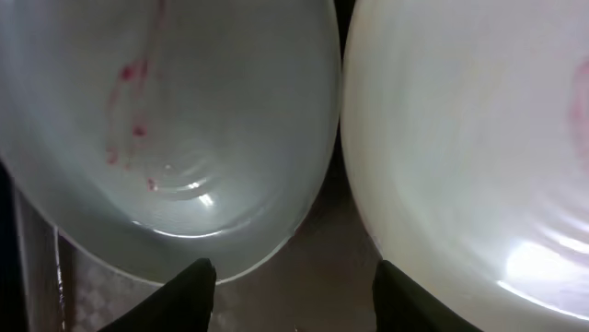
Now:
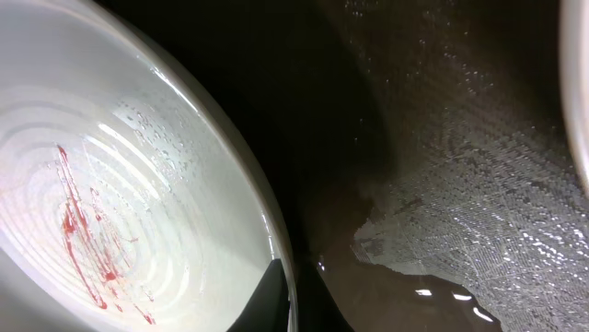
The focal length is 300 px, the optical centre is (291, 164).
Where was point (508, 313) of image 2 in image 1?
out of view
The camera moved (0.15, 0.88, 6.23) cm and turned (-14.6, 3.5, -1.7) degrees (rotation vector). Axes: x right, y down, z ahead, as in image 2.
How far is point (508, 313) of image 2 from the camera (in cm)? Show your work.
Same point in image 1: out of view, so can't triangulate
Estimated depth ≈ 8.7 cm
